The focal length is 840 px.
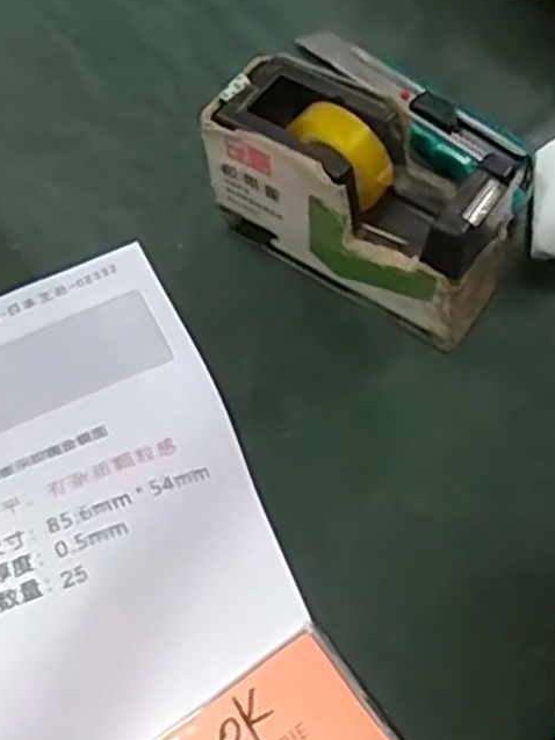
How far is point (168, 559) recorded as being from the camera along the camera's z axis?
33.2cm

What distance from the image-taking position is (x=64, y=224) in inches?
17.14

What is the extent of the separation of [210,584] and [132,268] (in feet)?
0.547

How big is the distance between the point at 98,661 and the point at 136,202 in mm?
233

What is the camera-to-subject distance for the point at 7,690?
305 mm

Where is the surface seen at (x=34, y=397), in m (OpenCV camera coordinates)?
(-0.108, 0.012, 0.373)

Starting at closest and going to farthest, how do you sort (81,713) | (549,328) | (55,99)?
(81,713) < (549,328) < (55,99)

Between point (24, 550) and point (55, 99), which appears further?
point (55, 99)

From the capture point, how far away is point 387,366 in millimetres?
386

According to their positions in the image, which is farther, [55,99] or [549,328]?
[55,99]

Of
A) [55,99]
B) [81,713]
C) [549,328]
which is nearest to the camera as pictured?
[81,713]

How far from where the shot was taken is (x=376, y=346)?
391 mm

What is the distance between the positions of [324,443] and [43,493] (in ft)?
0.391

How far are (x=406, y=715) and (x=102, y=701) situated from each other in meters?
0.112

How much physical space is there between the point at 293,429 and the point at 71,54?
0.278 metres

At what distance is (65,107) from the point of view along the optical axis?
1.548 feet

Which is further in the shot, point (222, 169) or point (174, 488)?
point (222, 169)

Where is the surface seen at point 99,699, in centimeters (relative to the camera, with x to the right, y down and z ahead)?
(-6.6, 12.1, 31.1)

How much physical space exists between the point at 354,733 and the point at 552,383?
175 mm

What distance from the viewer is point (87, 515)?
33.3 centimetres

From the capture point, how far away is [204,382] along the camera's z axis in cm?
37.2

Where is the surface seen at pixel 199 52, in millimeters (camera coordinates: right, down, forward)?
(-47, -188, 494)

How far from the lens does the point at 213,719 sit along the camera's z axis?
0.983 ft
